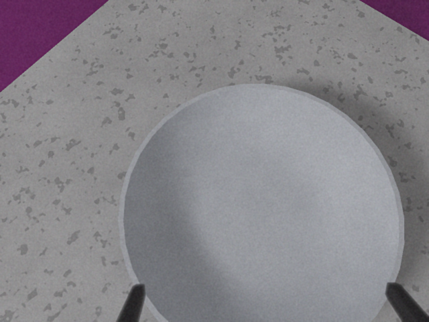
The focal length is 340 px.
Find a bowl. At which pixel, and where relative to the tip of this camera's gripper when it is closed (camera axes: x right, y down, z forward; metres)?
(261, 212), offset (0.018, 0.001, 0.140)

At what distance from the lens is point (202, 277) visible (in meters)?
0.212

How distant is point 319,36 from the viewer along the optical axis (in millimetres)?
277

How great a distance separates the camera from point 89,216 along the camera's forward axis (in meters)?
0.233

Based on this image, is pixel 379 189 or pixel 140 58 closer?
pixel 379 189

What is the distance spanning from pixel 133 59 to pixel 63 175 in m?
0.104

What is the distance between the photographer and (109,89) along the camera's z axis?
0.264m

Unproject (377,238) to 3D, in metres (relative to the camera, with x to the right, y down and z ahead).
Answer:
(0.095, 0.045, 0.202)

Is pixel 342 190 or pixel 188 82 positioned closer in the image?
pixel 342 190

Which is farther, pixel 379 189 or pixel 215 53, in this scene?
pixel 215 53

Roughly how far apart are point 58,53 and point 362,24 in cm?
24.8

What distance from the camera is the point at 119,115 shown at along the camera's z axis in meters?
0.257

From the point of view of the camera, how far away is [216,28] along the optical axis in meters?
0.281

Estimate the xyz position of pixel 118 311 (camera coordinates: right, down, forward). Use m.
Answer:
(-0.059, 0.093, 0.213)

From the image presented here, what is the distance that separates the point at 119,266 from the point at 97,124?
10.4 cm

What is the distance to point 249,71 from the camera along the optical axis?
10.53 inches

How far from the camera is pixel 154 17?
0.938ft
